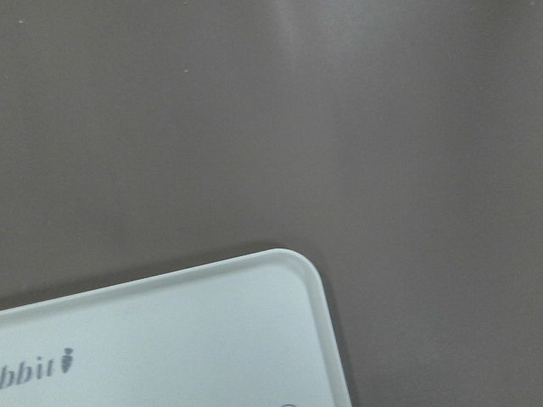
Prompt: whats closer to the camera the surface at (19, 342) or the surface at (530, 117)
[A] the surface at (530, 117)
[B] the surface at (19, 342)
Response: B

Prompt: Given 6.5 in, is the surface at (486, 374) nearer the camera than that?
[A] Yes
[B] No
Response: B

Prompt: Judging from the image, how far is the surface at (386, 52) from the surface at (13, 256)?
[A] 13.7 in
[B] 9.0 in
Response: A

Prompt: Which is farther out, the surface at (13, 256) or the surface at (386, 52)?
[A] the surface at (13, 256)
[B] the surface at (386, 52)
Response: B

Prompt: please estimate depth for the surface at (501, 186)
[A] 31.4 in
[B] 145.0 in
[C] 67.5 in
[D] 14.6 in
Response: D

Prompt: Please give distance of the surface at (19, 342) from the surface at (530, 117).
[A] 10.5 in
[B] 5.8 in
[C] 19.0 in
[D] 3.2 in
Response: C

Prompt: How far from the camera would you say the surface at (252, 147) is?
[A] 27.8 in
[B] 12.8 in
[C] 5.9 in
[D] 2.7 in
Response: B

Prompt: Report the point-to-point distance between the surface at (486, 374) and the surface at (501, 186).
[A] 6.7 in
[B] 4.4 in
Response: A

